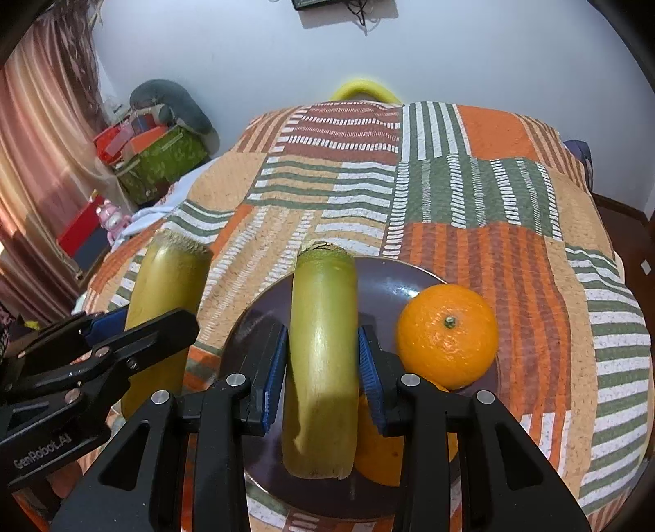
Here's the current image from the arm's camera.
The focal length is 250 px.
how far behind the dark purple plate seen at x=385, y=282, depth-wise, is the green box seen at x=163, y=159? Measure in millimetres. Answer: 899
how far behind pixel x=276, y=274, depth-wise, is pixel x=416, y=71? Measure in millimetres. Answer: 524
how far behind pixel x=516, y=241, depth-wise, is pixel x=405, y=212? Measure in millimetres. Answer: 70
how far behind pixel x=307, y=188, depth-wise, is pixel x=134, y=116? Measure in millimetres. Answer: 673
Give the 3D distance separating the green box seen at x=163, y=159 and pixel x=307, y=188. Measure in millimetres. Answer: 1247
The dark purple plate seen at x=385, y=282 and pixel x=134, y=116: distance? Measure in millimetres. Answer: 1691
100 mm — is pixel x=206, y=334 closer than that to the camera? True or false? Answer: False.
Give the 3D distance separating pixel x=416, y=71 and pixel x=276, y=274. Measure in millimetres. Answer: 1099
